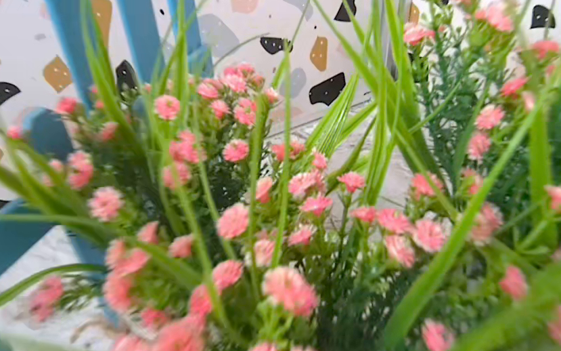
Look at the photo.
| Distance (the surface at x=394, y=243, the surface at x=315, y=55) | 447 millimetres |
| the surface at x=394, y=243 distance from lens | 122 millimetres |
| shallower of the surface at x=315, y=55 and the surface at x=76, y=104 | the surface at x=76, y=104 |
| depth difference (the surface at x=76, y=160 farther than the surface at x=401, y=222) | 41 millimetres |
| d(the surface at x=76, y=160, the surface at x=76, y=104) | 33 millimetres |
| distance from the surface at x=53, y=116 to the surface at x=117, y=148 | 29 millimetres |
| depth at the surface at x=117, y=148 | 185 millimetres |
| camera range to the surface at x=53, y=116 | 189 millimetres |
